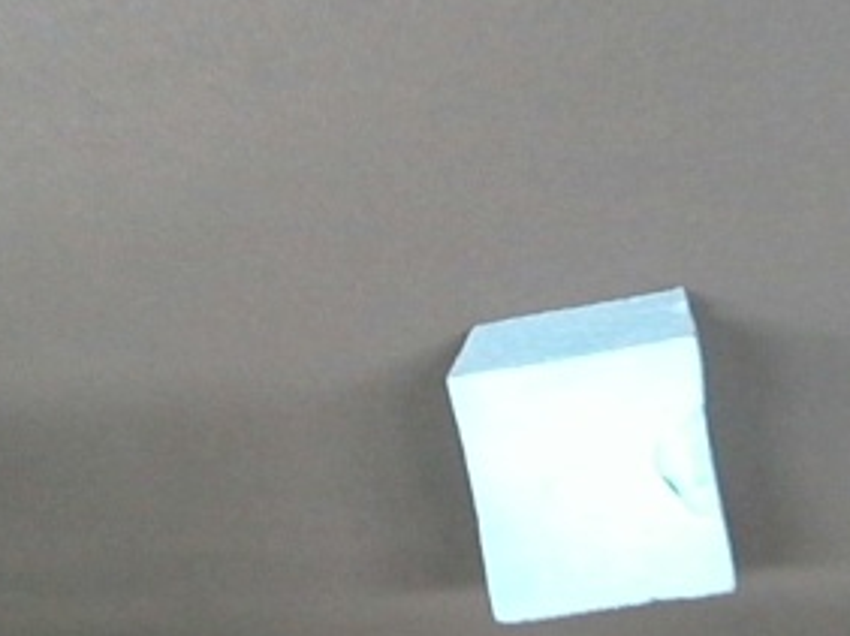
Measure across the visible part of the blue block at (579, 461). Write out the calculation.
Real size ~ 5.6 cm
Edge pixels: (468, 480), (709, 440)
Apparent size = sqrt((709 - 468)**2 + (480 - 440)**2) = 244 px
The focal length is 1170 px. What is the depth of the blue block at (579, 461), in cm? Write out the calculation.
Distance from the camera = focal length * real size / apparent size = 1170 * 5.6 / 244 = 26.9 cm
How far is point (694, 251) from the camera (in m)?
0.30
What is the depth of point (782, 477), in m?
0.32
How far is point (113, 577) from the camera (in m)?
0.35
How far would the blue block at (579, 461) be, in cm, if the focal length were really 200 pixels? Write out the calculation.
Distance from the camera = focal length * real size / apparent size = 200 * 5.6 / 244 = 4.6 cm
